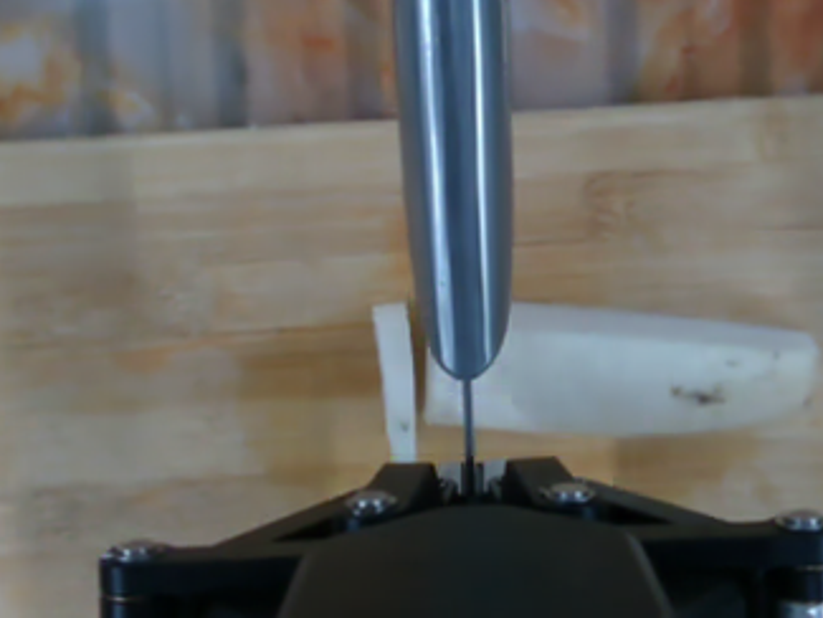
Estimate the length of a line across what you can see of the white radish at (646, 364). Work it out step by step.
Actual size ≈ 3.4 cm
Edges: (642, 433), (649, 314)
Size in the image = √((649 − 642)² + (433 − 314)²) = 119 px
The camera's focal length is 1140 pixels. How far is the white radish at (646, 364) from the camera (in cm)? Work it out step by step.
Distance = focal length × actual size ÷ size in the image = 1140 × 3.4 ÷ 119 = 32.6 cm
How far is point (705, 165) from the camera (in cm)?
33.5
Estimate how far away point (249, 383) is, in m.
0.333
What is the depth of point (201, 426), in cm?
33.3
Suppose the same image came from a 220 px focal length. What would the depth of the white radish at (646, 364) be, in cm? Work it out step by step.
Distance = focal length × actual size ÷ size in the image = 220 × 3.4 ÷ 119 = 6.3 cm
